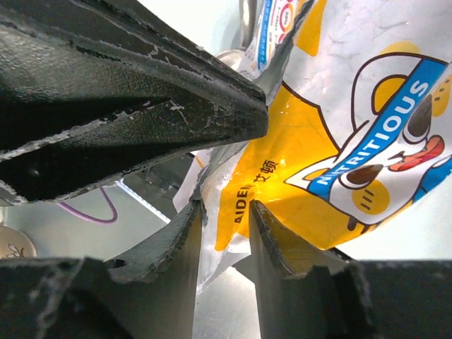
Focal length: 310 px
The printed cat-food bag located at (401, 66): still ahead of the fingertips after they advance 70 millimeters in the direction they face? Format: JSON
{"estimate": false}
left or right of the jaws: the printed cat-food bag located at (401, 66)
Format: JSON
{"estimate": "right"}
